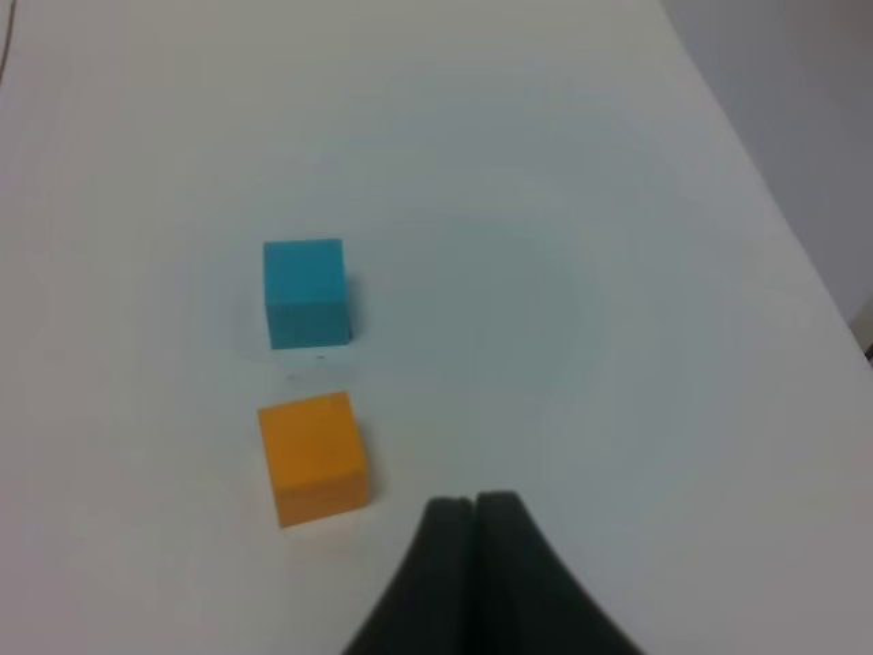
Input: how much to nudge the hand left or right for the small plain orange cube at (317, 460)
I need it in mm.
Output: left by 48
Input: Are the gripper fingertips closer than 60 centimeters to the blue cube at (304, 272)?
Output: Yes
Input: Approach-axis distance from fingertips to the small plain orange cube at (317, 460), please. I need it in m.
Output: 0.208
